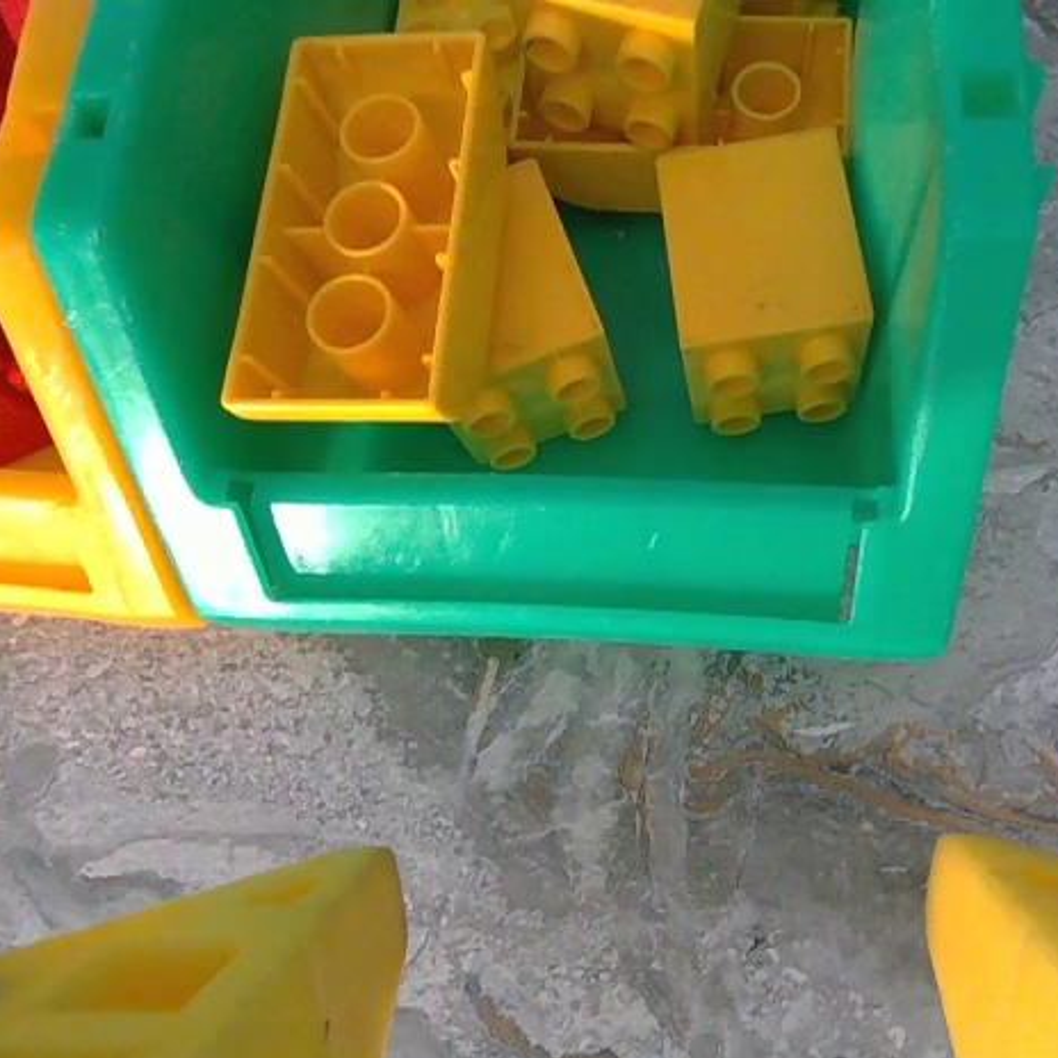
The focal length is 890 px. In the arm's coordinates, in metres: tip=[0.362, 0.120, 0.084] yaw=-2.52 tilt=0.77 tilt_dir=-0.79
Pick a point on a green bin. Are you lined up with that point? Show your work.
Green bin: at (564, 559)
Where the gripper would land if it went straight down: (723, 865)
Gap right in the picture ≈ -0.018 m
Gap up in the picture ≈ 0.045 m
Picture right, in the arm's axes = (cos(yaw), sin(yaw)) = (cos(-2.52), sin(-2.52)) = (-0.813, -0.582)
Picture up, in the arm's axes = (-sin(yaw), cos(yaw)) = (0.582, -0.813)
Move = gap right × picture right + gap up × picture up = -0.018 × (-0.813, -0.582) + 0.045 × (0.582, -0.813) = (0.041, -0.026) m
New position = tip + move = (0.362, 0.120) + (0.041, -0.026) = (0.403, 0.094) m
Distance to move = √(0.041² + (-0.026)²) = 0.049 m
Lined up (within 0.02 m)? 0.049 ≥ 0.02, so no
